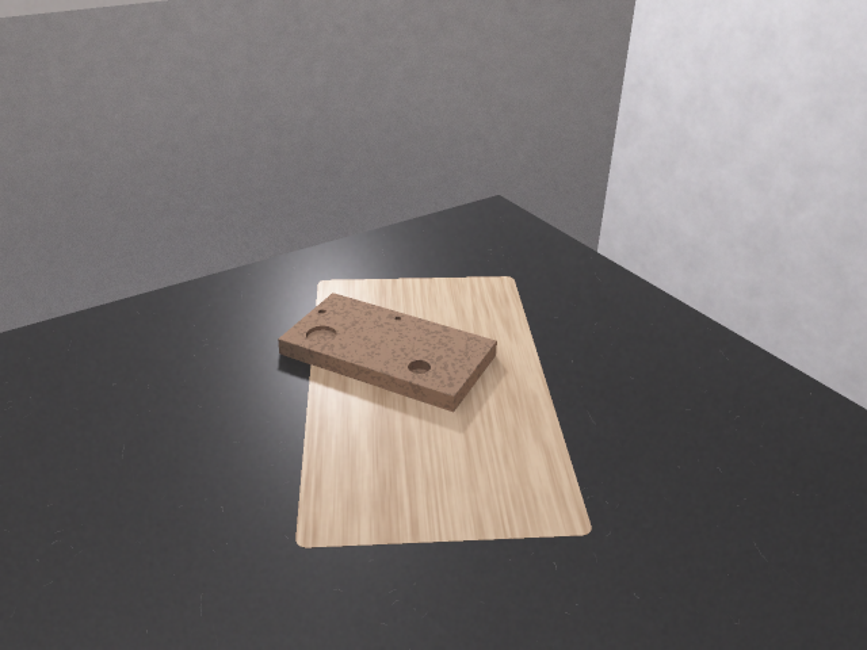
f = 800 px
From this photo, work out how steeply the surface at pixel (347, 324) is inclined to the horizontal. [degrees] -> 0°
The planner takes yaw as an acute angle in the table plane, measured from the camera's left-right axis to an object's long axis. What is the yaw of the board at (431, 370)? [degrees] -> 27°
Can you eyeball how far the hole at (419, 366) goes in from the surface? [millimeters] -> 10 millimetres
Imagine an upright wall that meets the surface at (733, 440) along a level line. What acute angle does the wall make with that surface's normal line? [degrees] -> 0°
